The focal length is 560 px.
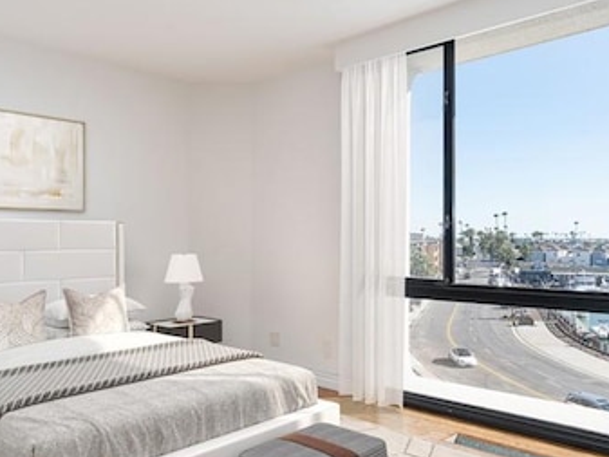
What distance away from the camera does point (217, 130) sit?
5.46 metres

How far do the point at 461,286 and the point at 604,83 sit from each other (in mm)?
1571

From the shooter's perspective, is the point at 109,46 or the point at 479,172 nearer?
the point at 479,172

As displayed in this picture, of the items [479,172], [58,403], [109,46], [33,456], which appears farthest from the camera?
[109,46]

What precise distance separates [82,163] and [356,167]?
223cm

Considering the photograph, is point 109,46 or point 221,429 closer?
point 221,429

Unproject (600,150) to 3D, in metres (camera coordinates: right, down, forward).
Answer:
(1.75, -0.46, 3.19)

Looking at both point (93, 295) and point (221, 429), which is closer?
point (221, 429)

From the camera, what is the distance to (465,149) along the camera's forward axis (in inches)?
152

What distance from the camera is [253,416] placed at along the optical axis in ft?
9.27

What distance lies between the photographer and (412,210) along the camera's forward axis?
419 cm

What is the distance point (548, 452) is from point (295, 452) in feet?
5.42

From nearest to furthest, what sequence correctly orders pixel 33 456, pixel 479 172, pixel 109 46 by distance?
1. pixel 33 456
2. pixel 479 172
3. pixel 109 46

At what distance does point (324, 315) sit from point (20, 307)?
2252 mm

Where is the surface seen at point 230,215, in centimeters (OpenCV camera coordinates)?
(-69, -12, 545)

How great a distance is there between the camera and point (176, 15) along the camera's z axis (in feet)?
12.5

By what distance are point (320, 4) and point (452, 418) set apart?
290 cm

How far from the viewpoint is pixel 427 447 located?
3.32 m

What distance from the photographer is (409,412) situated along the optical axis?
399 cm

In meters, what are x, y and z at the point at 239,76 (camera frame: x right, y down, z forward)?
(-0.58, -1.40, 5.24)

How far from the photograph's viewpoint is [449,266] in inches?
154

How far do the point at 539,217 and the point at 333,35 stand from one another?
1998 millimetres

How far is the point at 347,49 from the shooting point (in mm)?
4298
